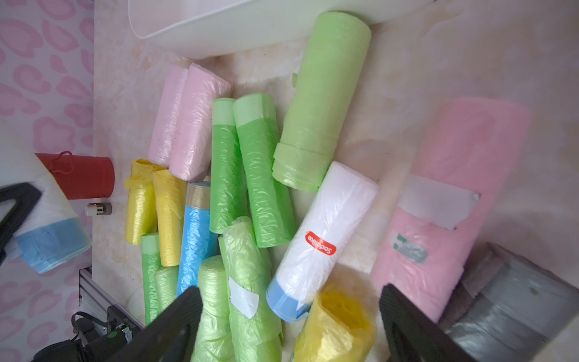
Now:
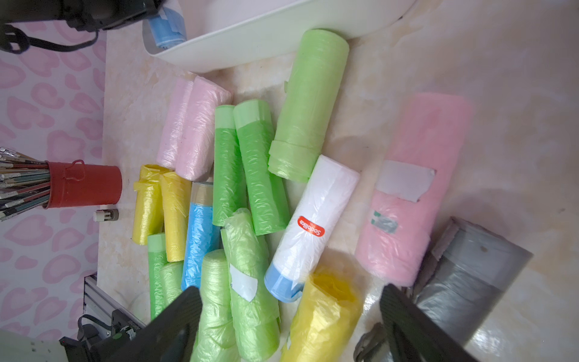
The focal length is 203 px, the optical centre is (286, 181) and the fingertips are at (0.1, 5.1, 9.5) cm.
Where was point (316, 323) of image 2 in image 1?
[324, 352]
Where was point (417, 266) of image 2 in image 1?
[446, 300]
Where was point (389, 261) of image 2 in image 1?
[414, 296]
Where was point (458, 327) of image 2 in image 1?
out of view
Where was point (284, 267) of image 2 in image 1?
[289, 285]
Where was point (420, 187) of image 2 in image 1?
[459, 213]
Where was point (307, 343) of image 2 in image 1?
out of view
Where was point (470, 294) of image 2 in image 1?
[512, 341]
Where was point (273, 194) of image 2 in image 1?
[277, 202]
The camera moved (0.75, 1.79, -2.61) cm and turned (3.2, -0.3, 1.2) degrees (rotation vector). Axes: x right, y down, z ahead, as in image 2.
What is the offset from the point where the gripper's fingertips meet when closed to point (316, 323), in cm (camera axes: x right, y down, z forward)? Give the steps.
In image 1: (324, 352)
Lens distortion: small
Corrected for the turn = (324, 352) rotated by (-3.2, 0.3, -1.2) degrees = (331, 372)
Shift in y = 372 − 323 = 49 px
Pixels from centre = 372 − 181 = 191 px
Depth = (focal length × move down − pixels from centre × move ahead) ÷ shift = (203 × 1.79 − 191 × (-2.61)) ÷ 49 = (363.37 − (-498.51)) ÷ 49 = 861.88 ÷ 49 = 17.6 cm
Right of the camera ≈ 2.6 cm
Down from the camera ≈ 11.5 cm
Offset = (right, down, depth) − fingertips = (2.6, 11.5, 17.6) − (0.1, 5.1, 9.5) = (2.5, 6.4, 8.1) cm
Between the fingers? no
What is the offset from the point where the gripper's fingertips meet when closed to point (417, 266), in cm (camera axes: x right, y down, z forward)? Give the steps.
In image 1: (446, 300)
Lens distortion: small
Corrected for the turn = (446, 300) rotated by (-3.2, 0.3, -1.2) degrees = (456, 313)
Shift in y = 313 − 266 = 47 px
Pixels from centre = 313 − 181 = 132 px
Depth = (focal length × move down − pixels from centre × move ahead) ÷ shift = (203 × 1.79 − 132 × (-2.61)) ÷ 47 = (363.37 − (-344.52)) ÷ 47 = 707.89 ÷ 47 = 15.1 cm
Right of the camera ≈ 9.7 cm
Down from the camera ≈ 5.9 cm
Offset = (right, down, depth) − fingertips = (9.7, 5.9, 15.1) − (0.1, 5.1, 9.5) = (9.6, 0.8, 5.6) cm
Between the fingers? no
